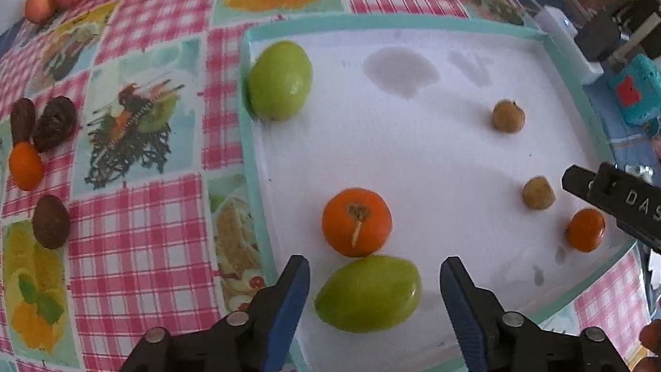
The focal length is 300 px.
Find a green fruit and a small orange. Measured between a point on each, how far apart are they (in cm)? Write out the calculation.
Green fruit: at (373, 293), depth ≈ 12.7 cm
Small orange: at (357, 223), depth ≈ 13.7 cm
Gap in the image plane ≈ 3.2 cm
Depth gap = 13.7 - 12.7 = 1.0 cm
Distance = √(gap in the image plane² + depth gap²) = √(3.2² + 1.0²) = 3.4 cm
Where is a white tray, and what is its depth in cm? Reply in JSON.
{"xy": [451, 178], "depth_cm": 19.1}
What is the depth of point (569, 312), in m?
0.18
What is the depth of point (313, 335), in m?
0.14
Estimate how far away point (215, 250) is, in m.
0.15
